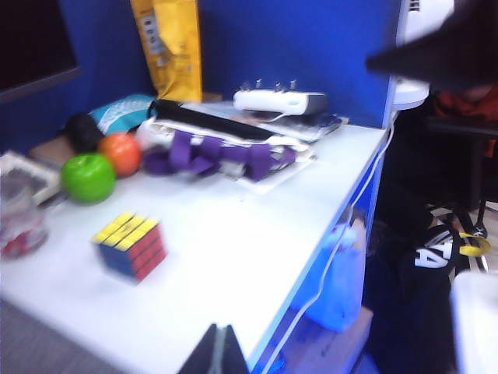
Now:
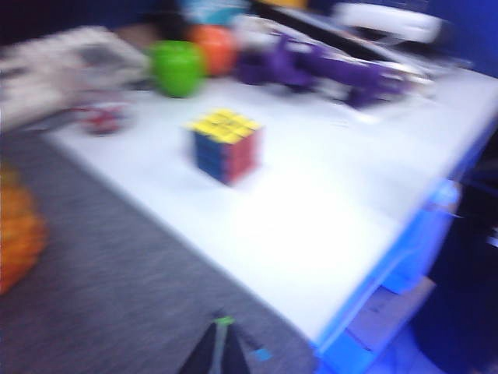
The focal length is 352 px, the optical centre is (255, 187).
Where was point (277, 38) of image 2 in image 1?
[171, 137]
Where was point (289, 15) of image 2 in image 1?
[185, 113]
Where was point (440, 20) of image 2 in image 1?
[307, 95]
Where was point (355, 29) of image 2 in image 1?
[246, 111]
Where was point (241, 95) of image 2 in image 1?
[151, 189]
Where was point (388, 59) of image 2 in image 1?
[273, 134]
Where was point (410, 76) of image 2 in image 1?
[289, 147]
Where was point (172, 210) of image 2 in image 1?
[84, 319]
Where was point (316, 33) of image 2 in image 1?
[210, 123]
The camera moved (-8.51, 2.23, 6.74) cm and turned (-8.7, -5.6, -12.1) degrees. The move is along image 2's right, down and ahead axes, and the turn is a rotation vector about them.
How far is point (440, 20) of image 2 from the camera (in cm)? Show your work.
Match in image 1: (307, 95)
Lens distortion: small
Corrected for the turn = (307, 95) rotated by (8.7, 5.6, 12.1) degrees = (372, 51)
Parallax in x = 372 - 440 = -68 px
Pixels from centre = 372 - 255 = 117 px
Depth = (focal length × move right - pixels from centre × move ahead) / parallax = (352 × (-8.51) - 117 × 6.74) / (-68) = (-2995.52 - 788.58) / (-68) = -3784.1 / (-68) = 55.6 cm
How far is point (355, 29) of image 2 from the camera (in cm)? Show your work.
Match in image 1: (246, 111)
Lens distortion: small
Corrected for the turn = (246, 111) rotated by (8.7, 5.6, 12.1) degrees = (303, 56)
Parallax in x = 303 - 355 = -52 px
Pixels from centre = 303 - 255 = 48 px
Depth = (focal length × move right - pixels from centre × move ahead) / parallax = (352 × (-8.51) - 48 × 6.74) / (-52) = (-2995.52 - 323.52) / (-52) = -3319.04 / (-52) = 63.8 cm
